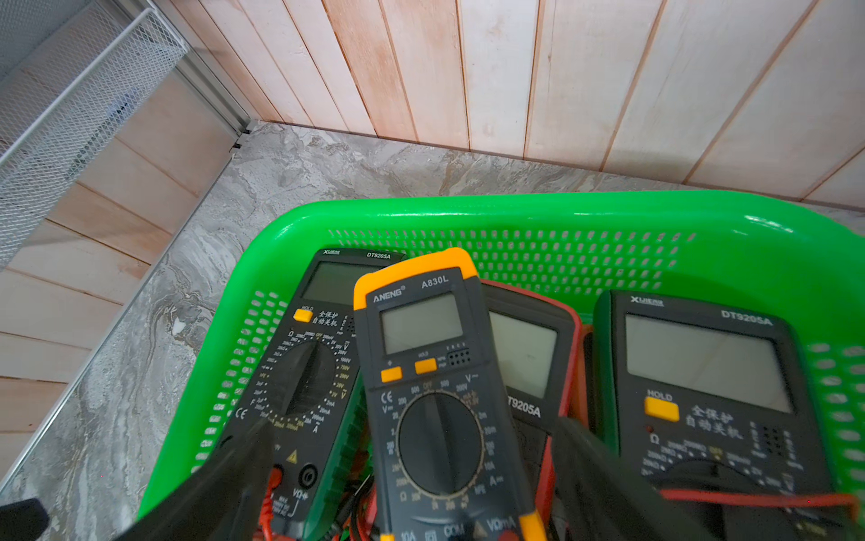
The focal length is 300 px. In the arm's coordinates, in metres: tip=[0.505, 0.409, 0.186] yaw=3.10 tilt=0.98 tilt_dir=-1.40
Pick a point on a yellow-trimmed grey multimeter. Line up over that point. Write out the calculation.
Yellow-trimmed grey multimeter: at (452, 483)
Spot straight below the gripper: (441, 439)
Error right in the picture ≈ 0.004 m
Error up in the picture ≈ -0.014 m
Picture right, in the arm's axes = (cos(yaw), sin(yaw)) = (cos(3.10), sin(3.10)) = (-0.999, 0.042)
Picture up, in the arm's axes = (-sin(yaw), cos(yaw)) = (-0.042, -0.999)
Move = error right × picture right + error up × picture up = 0.004 × (-0.999, 0.042) + (-0.014) × (-0.042, -0.999) = (-0.003, 0.014) m
Target = tip + move = (0.505, 0.409) + (-0.003, 0.014) = (0.502, 0.423) m
Distance to move = √((-0.003)² + 0.014²) = 0.014 m
Lined up already (within 0.02 m)? 0.014 < 0.02, so yes
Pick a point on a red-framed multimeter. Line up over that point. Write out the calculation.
Red-framed multimeter: at (536, 325)
Spot straight below the gripper: (441, 439)
Error right in the picture ≈ 0.048 m
Error up in the picture ≈ 0.053 m
Picture right, in the arm's axes = (cos(yaw), sin(yaw)) = (cos(3.10), sin(3.10)) = (-0.999, 0.042)
Picture up, in the arm's axes = (-sin(yaw), cos(yaw)) = (-0.042, -0.999)
Move = error right × picture right + error up × picture up = 0.048 × (-0.999, 0.042) + 0.053 × (-0.042, -0.999) = (-0.050, -0.051) m
Target = tip + move = (0.505, 0.409) + (-0.050, -0.051) = (0.455, 0.358) m
Distance to move = √((-0.050)² + (-0.051)²) = 0.071 m
Lined up already (within 0.02 m)? 0.071 ≥ 0.02, so no
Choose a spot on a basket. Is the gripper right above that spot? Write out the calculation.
Basket: at (746, 250)
Spot straight below the gripper: (441, 439)
Error right in the picture ≈ 0.161 m
Error up in the picture ≈ 0.087 m
Picture right, in the arm's axes = (cos(yaw), sin(yaw)) = (cos(3.10), sin(3.10)) = (-0.999, 0.042)
Picture up, in the arm's axes = (-sin(yaw), cos(yaw)) = (-0.042, -0.999)
Move = error right × picture right + error up × picture up = 0.161 × (-0.999, 0.042) + 0.087 × (-0.042, -0.999) = (-0.164, -0.080) m
Target = tip + move = (0.505, 0.409) + (-0.164, -0.080) = (0.341, 0.329) m
Distance to move = √((-0.164)² + (-0.080)²) = 0.182 m
Lined up (within 0.02 m)? 0.182 ≥ 0.02, so no
